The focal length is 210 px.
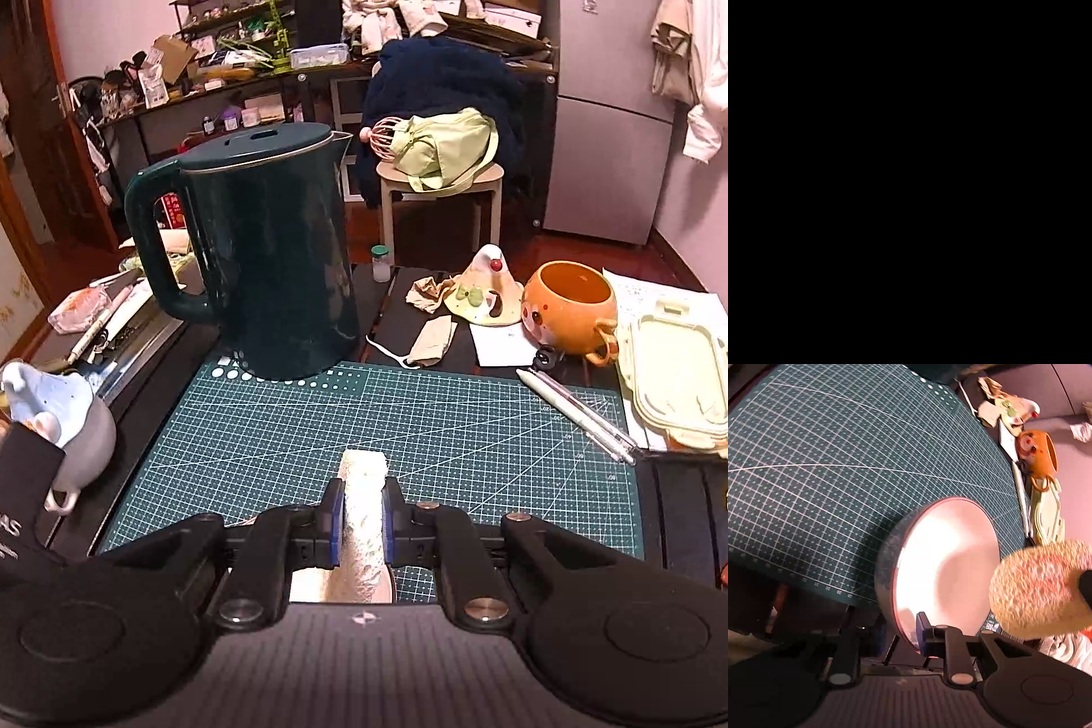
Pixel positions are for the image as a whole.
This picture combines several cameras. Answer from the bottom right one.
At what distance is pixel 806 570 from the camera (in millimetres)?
155

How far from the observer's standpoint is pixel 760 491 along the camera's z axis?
125 millimetres

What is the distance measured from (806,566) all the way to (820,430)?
120 mm

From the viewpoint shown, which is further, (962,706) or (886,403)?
(886,403)

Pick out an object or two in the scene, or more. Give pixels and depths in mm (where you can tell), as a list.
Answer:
- green cutting mat (805,475): 148 mm
- sponge (1043,588)
- bowl (948,565)

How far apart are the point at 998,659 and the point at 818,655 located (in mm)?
70

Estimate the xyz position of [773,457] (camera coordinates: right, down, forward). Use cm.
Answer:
(-10.6, -7.3, 12.8)

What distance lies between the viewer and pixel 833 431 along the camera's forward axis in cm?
15.8

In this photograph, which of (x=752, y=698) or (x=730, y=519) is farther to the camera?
(x=730, y=519)

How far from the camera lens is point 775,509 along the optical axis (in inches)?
5.31

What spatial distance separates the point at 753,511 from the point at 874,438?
12.9 centimetres

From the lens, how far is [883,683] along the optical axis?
52 mm

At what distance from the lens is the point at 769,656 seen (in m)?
0.055

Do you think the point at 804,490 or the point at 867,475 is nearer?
the point at 804,490

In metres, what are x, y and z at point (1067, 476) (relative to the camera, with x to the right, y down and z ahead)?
(1.108, -0.525, 1.102)

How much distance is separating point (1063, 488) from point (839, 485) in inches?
59.63

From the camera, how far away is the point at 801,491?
0.147 m

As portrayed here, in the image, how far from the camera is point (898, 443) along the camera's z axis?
202 mm
